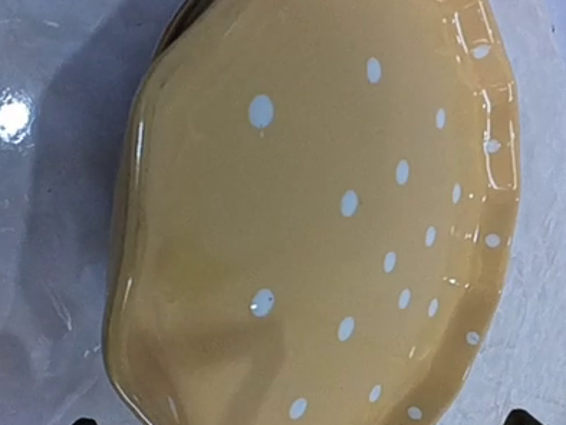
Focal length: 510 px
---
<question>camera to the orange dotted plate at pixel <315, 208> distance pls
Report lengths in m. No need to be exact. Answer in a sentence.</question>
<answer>The camera sees the orange dotted plate at pixel <315, 208> at a depth of 0.14 meters.</answer>
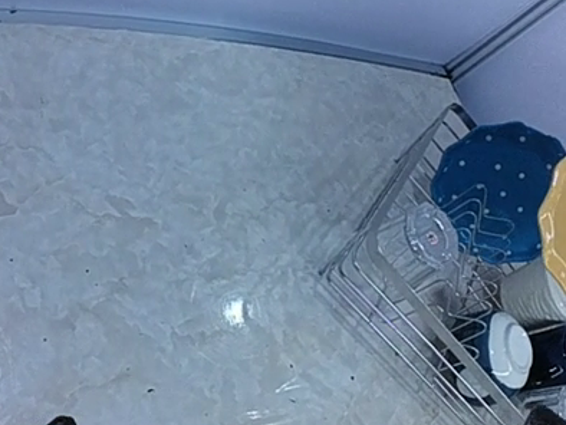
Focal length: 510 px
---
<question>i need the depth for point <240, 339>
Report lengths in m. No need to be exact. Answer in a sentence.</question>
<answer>From where the picture was taken, point <240, 339> is about 0.43 meters away.</answer>
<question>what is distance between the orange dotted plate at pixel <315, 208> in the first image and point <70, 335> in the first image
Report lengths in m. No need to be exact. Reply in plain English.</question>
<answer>Straight-line distance, the orange dotted plate at pixel <315, 208> in the first image to point <70, 335> in the first image: 0.08 meters.</answer>
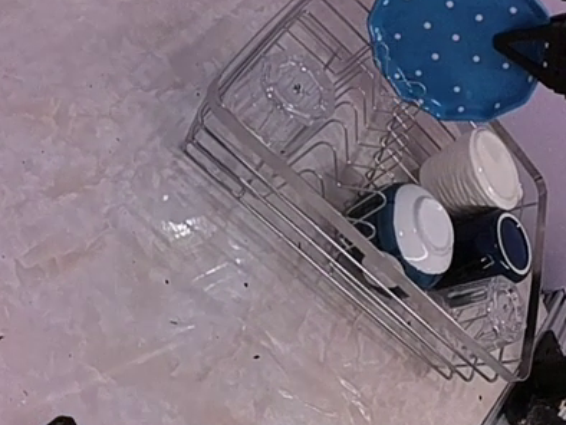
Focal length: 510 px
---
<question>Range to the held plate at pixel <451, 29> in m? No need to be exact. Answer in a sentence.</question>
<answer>Seen from the camera, the held plate at pixel <451, 29> lies at a depth of 0.47 meters.</answer>
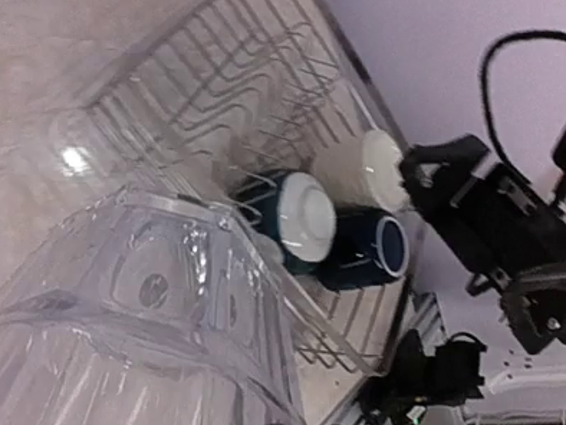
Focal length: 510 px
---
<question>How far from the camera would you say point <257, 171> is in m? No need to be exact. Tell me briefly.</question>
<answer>The camera depth at point <257, 171> is 0.59 meters.</answer>
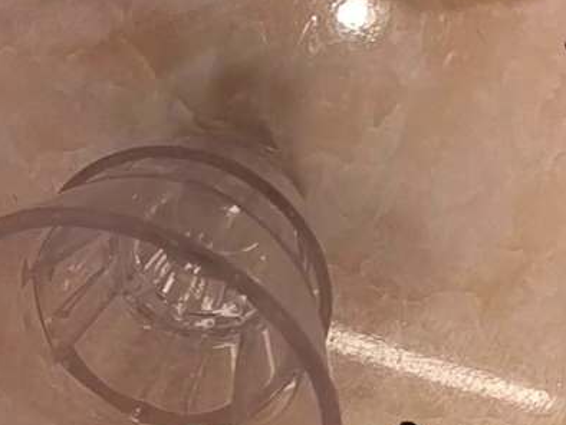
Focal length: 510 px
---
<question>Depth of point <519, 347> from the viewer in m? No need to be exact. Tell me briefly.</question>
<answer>The depth of point <519, 347> is 0.23 meters.</answer>
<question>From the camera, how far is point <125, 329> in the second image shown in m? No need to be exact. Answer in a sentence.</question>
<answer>The estimated depth of point <125, 329> in the second image shown from the camera is 0.38 meters.</answer>
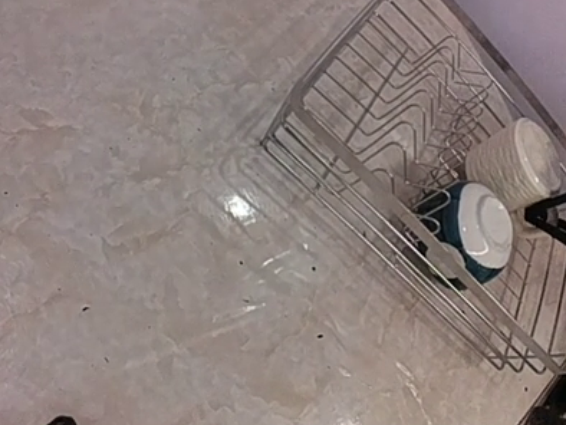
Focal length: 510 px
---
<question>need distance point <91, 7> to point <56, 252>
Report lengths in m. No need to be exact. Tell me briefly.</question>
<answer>The estimated distance from point <56, 252> to point <91, 7> is 0.23 meters.</answer>
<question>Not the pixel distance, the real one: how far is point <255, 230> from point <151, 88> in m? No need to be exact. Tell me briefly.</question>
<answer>Point <255, 230> and point <151, 88> sit about 0.16 meters from each other.</answer>
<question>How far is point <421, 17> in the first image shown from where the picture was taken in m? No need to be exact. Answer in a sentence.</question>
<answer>The estimated depth of point <421, 17> in the first image shown from the camera is 0.16 meters.</answer>
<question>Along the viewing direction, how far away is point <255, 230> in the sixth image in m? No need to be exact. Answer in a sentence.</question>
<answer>The range from the camera to point <255, 230> in the sixth image is 0.44 meters.</answer>
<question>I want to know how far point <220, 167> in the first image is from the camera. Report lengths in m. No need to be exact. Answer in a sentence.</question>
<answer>The range from the camera to point <220, 167> in the first image is 0.12 meters.</answer>
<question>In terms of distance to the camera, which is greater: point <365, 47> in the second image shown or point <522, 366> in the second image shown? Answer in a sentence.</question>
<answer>Of point <365, 47> in the second image shown and point <522, 366> in the second image shown, the one sitting further away is point <365, 47> in the second image shown.</answer>
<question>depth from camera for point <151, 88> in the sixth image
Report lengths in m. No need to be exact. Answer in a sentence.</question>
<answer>Along the camera's viewing axis, point <151, 88> in the sixth image is 0.43 meters out.</answer>
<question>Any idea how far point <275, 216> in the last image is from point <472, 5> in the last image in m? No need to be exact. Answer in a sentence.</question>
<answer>The real-world distance between point <275, 216> in the last image and point <472, 5> in the last image is approximately 0.61 meters.</answer>
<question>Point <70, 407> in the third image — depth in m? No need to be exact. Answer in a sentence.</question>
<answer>In camera coordinates, point <70, 407> in the third image has a depth of 0.31 meters.</answer>
